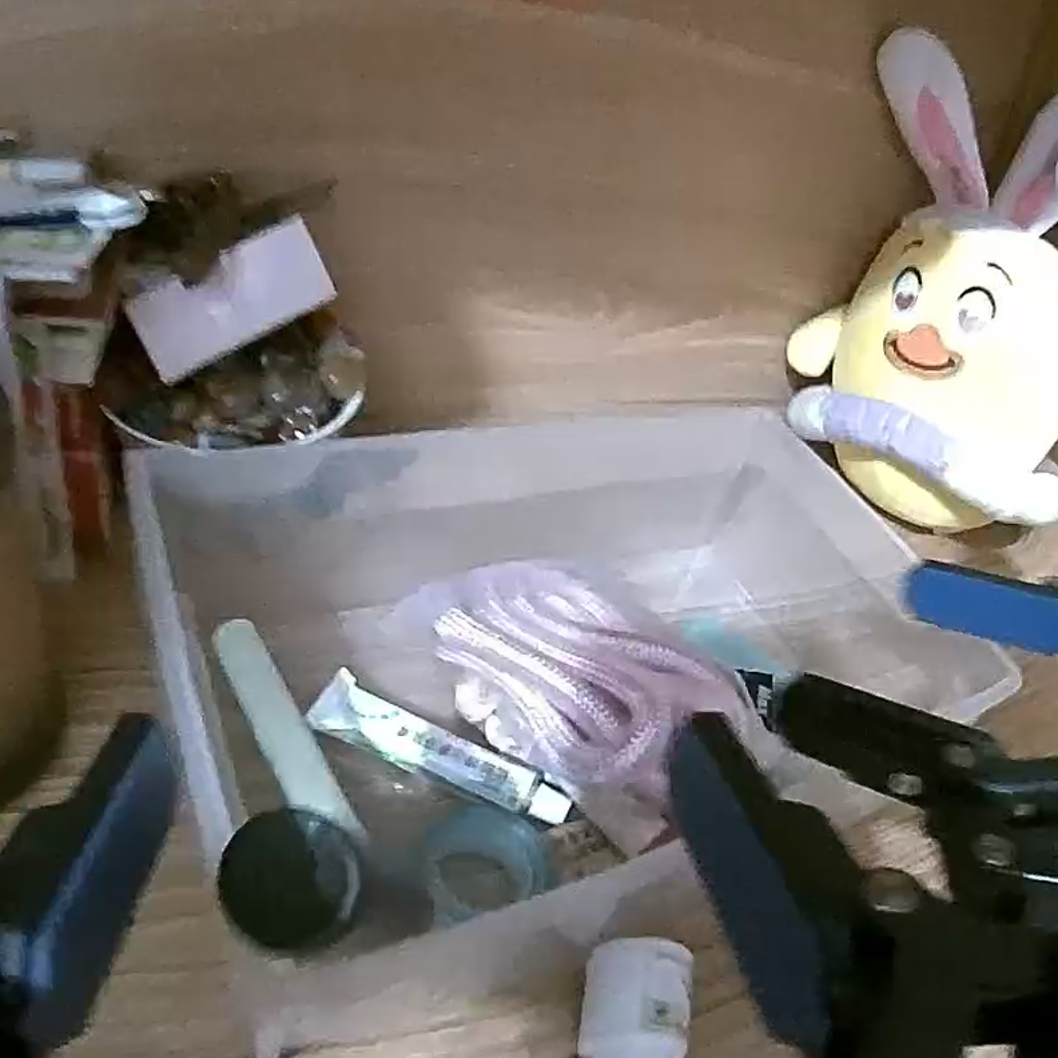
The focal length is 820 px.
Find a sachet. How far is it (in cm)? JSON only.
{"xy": [437, 755], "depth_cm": 24.3}
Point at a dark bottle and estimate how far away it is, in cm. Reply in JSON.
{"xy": [287, 879], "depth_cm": 12.4}
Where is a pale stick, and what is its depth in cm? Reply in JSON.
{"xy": [281, 718], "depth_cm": 24.3}
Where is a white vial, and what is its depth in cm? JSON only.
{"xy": [636, 1034], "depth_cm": 17.1}
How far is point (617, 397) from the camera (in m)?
0.46
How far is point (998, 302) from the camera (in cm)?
33.1
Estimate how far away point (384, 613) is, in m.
0.31
